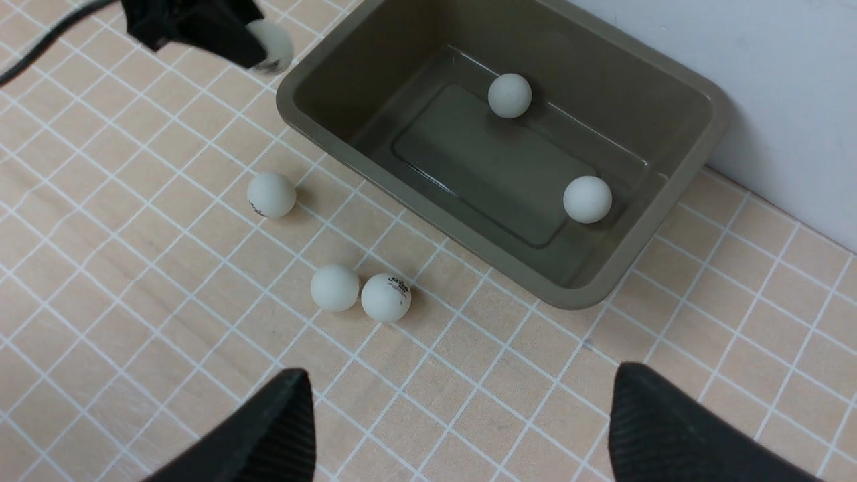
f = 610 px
Can you estimate how wide the white table tennis ball at (587, 198) actually is? Answer: Probably around 4.0 cm.
What does the plain ball at (272, 195) measure across? Answer: Approximately 4.0 cm.
Tell me the distance from the camera to the white table tennis ball at (587, 198). Answer: Estimated at 51.1 cm.
How far does the camera sit from the plain ball at (272, 195)? Answer: It's 51.2 cm away.
